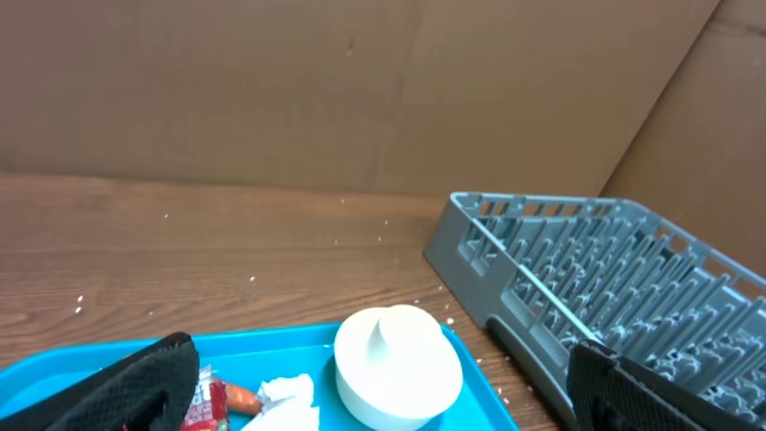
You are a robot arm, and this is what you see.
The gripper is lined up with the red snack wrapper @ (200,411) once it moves 13 centimeters to the left and 18 centimeters down.
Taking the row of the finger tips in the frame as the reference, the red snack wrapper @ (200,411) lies below it.
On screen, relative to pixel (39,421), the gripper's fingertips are higher.
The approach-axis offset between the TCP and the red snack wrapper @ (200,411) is 12 centimeters.
